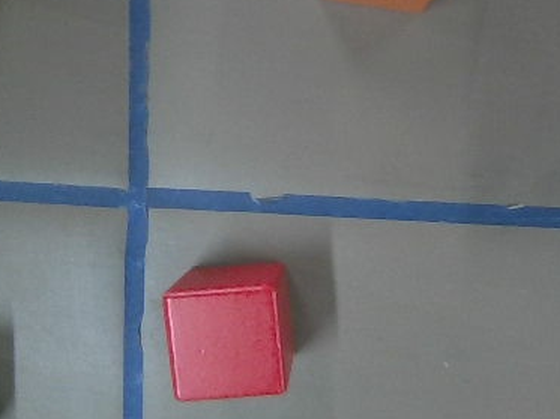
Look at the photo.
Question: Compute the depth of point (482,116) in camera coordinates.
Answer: 32.2 cm

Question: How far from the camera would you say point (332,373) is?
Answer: 34.3 cm

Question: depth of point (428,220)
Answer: 33.0 cm

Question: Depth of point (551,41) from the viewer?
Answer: 31.5 cm

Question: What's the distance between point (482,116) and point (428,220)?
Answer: 5.4 cm

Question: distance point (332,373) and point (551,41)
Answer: 18.8 cm

